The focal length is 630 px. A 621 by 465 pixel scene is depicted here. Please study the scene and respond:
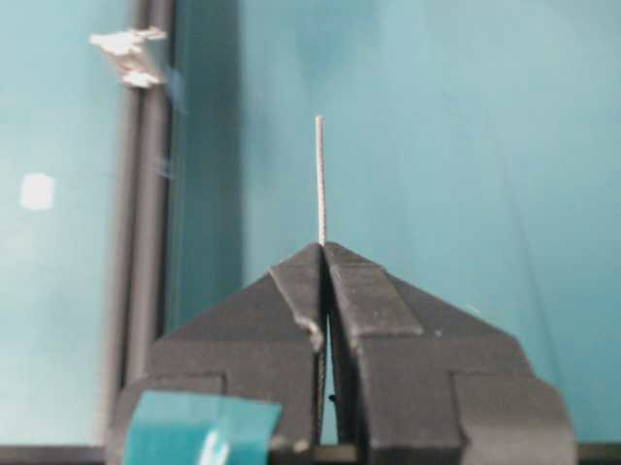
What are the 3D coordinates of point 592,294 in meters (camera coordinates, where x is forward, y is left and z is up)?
(0.251, -0.114, -0.021)

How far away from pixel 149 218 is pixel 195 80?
10.6 centimetres

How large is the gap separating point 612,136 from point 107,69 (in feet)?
0.836

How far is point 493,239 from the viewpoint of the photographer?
0.267m

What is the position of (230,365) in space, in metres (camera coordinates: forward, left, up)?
(0.077, 0.009, -0.015)

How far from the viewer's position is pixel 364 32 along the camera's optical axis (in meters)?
0.325

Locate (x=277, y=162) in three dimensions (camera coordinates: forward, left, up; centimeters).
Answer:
(30.1, 1.4, 3.8)

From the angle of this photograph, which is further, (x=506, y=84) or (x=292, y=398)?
(x=506, y=84)

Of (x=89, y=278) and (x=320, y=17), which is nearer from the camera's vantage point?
(x=89, y=278)

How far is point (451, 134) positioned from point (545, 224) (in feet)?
0.198

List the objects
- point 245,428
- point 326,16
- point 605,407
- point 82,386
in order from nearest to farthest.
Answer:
point 245,428, point 605,407, point 82,386, point 326,16

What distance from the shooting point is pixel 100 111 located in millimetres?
329

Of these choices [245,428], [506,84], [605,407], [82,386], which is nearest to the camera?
[245,428]

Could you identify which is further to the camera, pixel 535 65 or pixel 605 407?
pixel 535 65

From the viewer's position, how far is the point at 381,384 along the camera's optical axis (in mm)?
76

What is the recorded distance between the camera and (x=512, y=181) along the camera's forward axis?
27.7 centimetres

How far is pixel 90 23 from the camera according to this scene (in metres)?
0.356

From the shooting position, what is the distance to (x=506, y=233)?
26.8 cm

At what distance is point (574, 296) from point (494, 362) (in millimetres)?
190

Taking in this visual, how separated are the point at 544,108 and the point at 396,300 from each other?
0.223 meters

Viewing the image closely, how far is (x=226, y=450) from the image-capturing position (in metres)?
0.066

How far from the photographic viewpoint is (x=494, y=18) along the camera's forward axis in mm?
316

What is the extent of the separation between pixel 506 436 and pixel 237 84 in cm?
28.0
